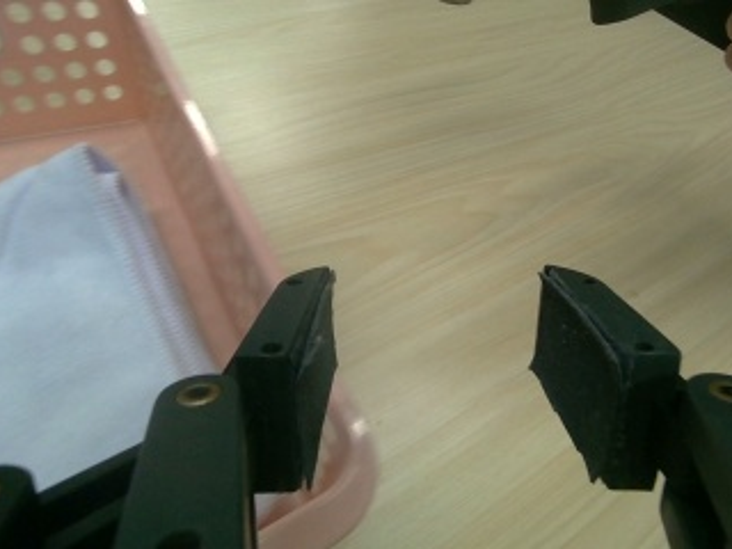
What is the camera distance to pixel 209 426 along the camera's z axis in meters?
0.060

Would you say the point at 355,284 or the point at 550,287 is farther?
the point at 355,284

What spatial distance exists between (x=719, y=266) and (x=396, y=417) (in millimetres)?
248

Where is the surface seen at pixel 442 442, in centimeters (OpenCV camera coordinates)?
(3.4, 7.5, 21.9)

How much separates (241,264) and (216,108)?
0.646 ft

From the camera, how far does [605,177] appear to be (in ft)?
1.172

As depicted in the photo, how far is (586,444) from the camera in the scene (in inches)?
3.13

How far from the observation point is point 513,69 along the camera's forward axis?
436mm

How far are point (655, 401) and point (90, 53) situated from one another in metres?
0.320

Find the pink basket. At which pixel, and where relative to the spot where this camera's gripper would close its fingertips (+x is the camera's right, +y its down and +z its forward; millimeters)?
(245, 245), offset (-56, -17, 60)

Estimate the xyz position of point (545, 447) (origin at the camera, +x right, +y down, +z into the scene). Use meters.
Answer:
(0.082, 0.079, 0.223)

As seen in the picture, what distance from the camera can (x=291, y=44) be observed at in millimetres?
407

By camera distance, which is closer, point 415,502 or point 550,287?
point 550,287

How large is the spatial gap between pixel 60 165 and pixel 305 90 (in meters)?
0.190

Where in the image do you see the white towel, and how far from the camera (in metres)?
(17, 332), 0.203 metres

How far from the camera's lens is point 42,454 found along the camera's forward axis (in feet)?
0.592

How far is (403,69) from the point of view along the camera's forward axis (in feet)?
1.341

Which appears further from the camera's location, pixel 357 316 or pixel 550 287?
pixel 357 316

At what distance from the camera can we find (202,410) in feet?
0.207
